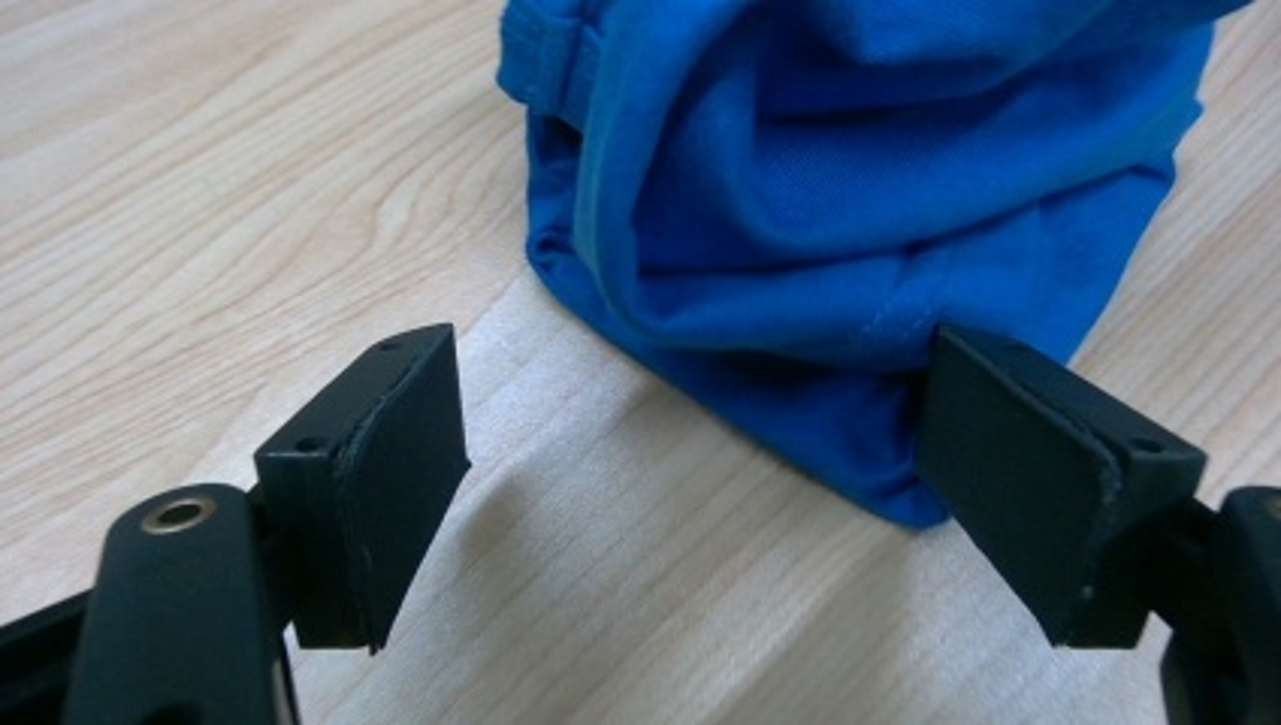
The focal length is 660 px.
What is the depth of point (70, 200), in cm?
14.8
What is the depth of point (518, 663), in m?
0.096
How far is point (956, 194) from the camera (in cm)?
8.3
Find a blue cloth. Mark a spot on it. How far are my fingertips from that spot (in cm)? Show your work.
Where the fingertips would meet: at (699, 374), depth ≈ 11.2 cm
Blue cloth: at (838, 173), depth ≈ 7.9 cm
Ahead = object depth − fingertip depth = 7.9 − 11.2 = -3.3 cm
Right of the fingertips ≈ 1.4 cm
Down from the fingertips ≈ -2.5 cm
Total distance = √(ahead² + right² + down²) = √((-3.3)² + 1.4² + (-2.5)²) = 4.4 cm
